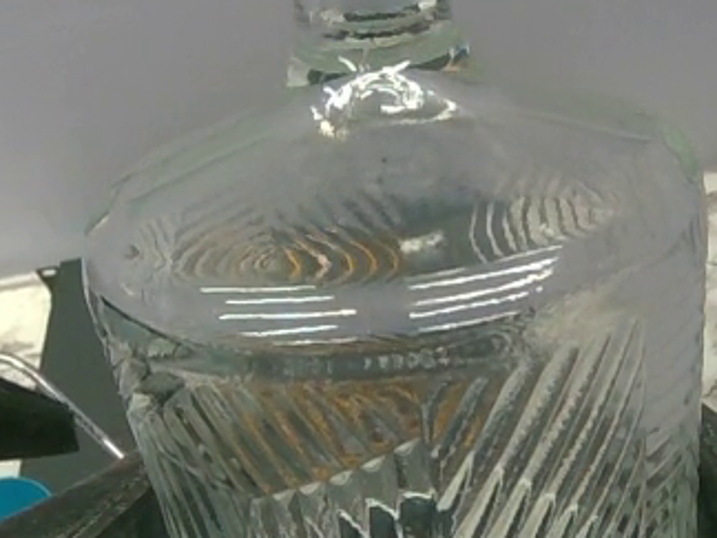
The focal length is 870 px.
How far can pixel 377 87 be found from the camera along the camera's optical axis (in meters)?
0.086

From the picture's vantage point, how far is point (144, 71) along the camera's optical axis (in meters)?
0.712

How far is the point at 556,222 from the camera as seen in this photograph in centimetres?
7.4

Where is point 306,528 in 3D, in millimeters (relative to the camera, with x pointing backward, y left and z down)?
(-79, 5, 23)

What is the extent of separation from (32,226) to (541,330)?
80.9 cm

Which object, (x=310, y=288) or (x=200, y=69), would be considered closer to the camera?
(x=310, y=288)

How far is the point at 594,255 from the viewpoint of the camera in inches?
2.84

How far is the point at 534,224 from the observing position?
0.074m

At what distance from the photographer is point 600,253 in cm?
7.3

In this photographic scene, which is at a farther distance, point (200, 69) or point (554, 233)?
point (200, 69)

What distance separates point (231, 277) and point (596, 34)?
2.236ft

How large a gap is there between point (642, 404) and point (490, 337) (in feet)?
0.067

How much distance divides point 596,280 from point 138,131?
2.350 feet

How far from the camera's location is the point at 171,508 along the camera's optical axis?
9.4cm

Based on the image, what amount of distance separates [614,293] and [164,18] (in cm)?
65.5

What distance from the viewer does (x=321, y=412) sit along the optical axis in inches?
2.86

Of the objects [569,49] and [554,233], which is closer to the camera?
[554,233]

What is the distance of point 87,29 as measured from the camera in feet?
2.247

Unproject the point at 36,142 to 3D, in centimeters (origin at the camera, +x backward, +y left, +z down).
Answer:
(-75.7, 25.7, -10.1)

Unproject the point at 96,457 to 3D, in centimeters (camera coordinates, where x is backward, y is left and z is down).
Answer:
(-65.5, 18.6, 13.6)
